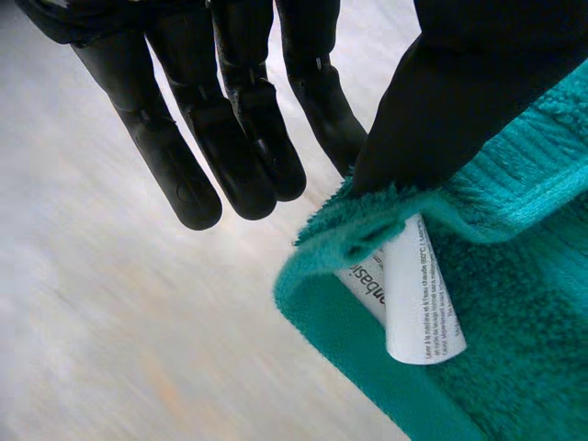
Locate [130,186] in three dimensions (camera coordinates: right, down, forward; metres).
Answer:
(-0.299, -0.069, 0.654)

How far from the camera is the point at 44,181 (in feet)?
2.238

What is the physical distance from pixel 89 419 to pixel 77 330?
12.8 centimetres

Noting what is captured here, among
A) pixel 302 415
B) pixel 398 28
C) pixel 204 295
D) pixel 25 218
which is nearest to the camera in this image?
pixel 302 415

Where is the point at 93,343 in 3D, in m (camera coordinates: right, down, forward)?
(-0.293, 0.173, 0.519)

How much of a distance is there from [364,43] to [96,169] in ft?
2.003

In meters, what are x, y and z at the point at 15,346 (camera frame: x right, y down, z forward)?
(-0.414, 0.182, 0.529)

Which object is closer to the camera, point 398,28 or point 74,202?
point 74,202

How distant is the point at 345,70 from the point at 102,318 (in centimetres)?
64.7

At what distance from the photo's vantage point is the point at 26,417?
47.9 cm

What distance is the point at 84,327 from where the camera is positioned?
0.532 m

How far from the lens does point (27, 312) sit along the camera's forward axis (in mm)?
554

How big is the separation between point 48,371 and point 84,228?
0.762ft

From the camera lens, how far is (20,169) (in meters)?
0.704

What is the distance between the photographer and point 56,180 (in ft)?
2.232

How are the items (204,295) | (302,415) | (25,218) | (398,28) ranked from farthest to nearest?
(398,28)
(25,218)
(204,295)
(302,415)

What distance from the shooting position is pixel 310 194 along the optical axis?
1.977 feet

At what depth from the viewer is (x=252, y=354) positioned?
0.486 metres

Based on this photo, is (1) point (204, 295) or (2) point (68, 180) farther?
(2) point (68, 180)

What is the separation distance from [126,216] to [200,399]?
0.333 meters

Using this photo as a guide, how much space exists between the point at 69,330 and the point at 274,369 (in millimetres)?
316

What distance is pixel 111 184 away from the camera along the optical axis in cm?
66.1

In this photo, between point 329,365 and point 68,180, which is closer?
point 329,365
